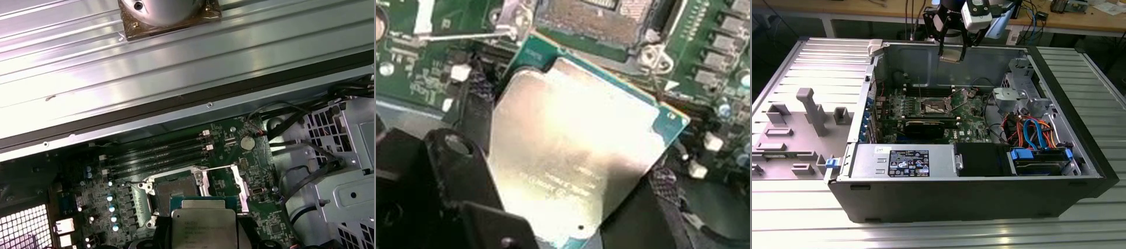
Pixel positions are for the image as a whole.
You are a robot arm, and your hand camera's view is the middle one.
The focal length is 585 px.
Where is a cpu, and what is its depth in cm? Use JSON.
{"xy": [582, 154], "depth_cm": 14.7}
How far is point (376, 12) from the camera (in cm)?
30.2
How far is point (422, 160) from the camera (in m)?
0.111
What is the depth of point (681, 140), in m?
0.343
